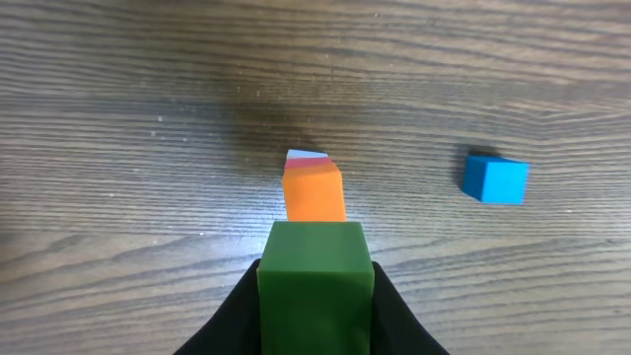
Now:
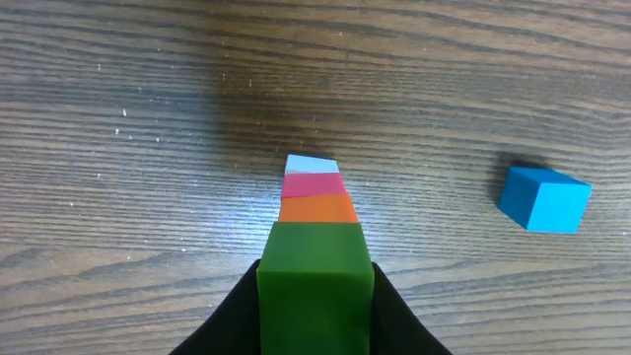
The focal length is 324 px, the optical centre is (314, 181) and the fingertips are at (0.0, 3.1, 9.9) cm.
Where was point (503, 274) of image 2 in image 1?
[473, 250]
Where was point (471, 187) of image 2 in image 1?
[438, 174]
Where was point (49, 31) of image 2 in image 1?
[108, 58]
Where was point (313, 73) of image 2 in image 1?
[306, 85]
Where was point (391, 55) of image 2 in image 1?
[366, 70]
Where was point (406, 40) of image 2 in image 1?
[377, 59]
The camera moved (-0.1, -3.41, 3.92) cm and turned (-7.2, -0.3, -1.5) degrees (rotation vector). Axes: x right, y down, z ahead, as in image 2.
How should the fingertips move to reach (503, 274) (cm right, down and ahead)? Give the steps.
In image 1: (473, 250)
Lens distortion: small
Without the rotation = (473, 250) rotated by (7.2, 0.3, 1.5) degrees = (471, 213)
Shift in y = 213 − 274 = -61 px
Pixels from centre = 213 − 181 = 32 px
Depth = (focal length × move down − pixels from centre × move ahead) ÷ shift = (324 × (-3.41) − 32 × 3.92) ÷ (-61) = (-1104.84 − 125.44) ÷ (-61) = -1230.28 ÷ (-61) = 20.2 cm
Right of the camera = (x − centre x) × depth ÷ focal length = (503 − 314) × 20.2 ÷ 324 = 11.8 cm
Down from the camera = (y − centre y) × depth ÷ focal length = (274 − 181) × 20.2 ÷ 324 = 5.8 cm
From the fingertips = (right, down, depth) − fingertips = (11.8, 5.8, 20.2) − (0.0, 3.1, 9.9) = (11.8, 2.7, 10.3) cm
If I closed now, would that point be between the fingertips? no
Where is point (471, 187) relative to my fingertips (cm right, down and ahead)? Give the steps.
In image 1: (438, 174)
Lens distortion: small
Without the rotation = (438, 174) rotated by (7.2, 0.3, 1.5) degrees = (442, 136)
Shift in y = 136 − 187 = -51 px
Pixels from centre = 136 − 181 = -45 px
Depth = (focal length × move down − pixels from centre × move ahead) ÷ shift = (324 × (-3.41) − (-45) × 3.92) ÷ (-51) = (-1104.84 − (-176.4)) ÷ (-51) = -928.44 ÷ (-51) = 18.2 cm
Right of the camera = (x − centre x) × depth ÷ focal length = (471 − 314) × 18.2 ÷ 324 = 8.8 cm
Down from the camera = (y − centre y) × depth ÷ focal length = (187 − 181) × 18.2 ÷ 324 = 0.3 cm
From the fingertips = (right, down, depth) − fingertips = (8.8, 0.3, 18.2) − (0.0, 3.1, 9.9) = (8.8, -2.8, 8.3) cm
If I closed now, would that point be between the fingertips? no
